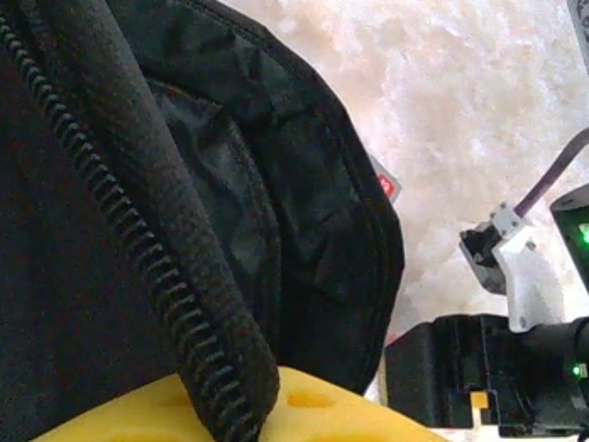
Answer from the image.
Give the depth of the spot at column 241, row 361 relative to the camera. 0.075m or so.
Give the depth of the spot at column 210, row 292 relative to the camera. 0.075m or so.
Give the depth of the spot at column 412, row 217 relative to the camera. 0.527m or so.
